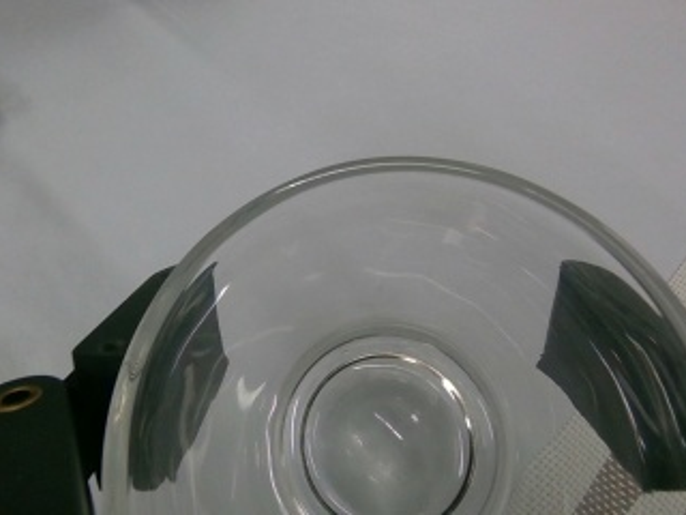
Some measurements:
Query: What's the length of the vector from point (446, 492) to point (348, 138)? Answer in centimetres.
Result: 13.5 centimetres
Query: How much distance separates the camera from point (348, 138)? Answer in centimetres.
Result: 19.4 centimetres
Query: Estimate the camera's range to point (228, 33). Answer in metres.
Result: 0.224 metres
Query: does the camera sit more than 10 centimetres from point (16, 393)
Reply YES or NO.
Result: NO
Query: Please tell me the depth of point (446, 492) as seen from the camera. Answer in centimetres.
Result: 11.8 centimetres
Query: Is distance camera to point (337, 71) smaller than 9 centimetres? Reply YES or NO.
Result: NO
